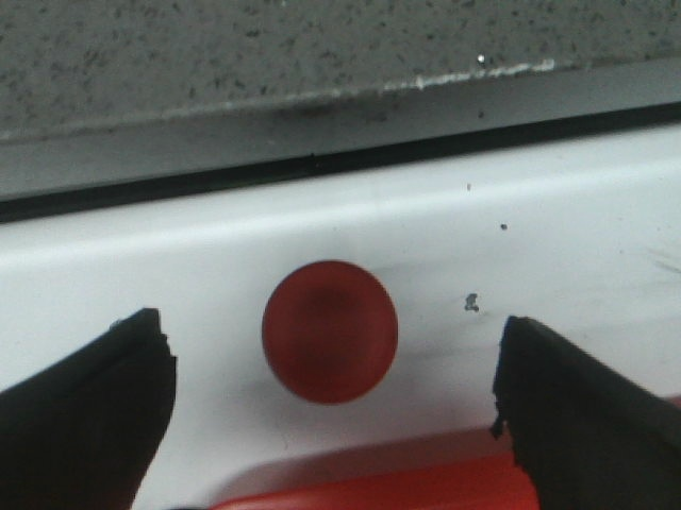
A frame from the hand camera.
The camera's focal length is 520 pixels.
**Which is further into the scene, the spot at pixel x=428, y=26 or the spot at pixel x=64, y=333? Answer in a sentence.**
I think the spot at pixel x=64, y=333.

**Which is further into the scene, the spot at pixel x=450, y=171 or the spot at pixel x=98, y=465? Answer in a sentence.**
I think the spot at pixel x=450, y=171.

**Which is further into the scene, the spot at pixel x=532, y=387 or the spot at pixel x=418, y=383? Answer in a sentence.**
I think the spot at pixel x=418, y=383.

**Estimate the distance from the camera to the spot at pixel x=237, y=397. Answer in a sentence.**
Its depth is about 20.9 cm.

**I need the actual distance from the spot at pixel x=532, y=387 to the spot at pixel x=98, y=465, not the on-screen one. Answer in a sentence.**
It's about 7.4 cm.

**Tell me how far it is between the spot at pixel x=64, y=333 and the spot at pixel x=418, y=383. Tell me briefly.**
14.8 cm or so.

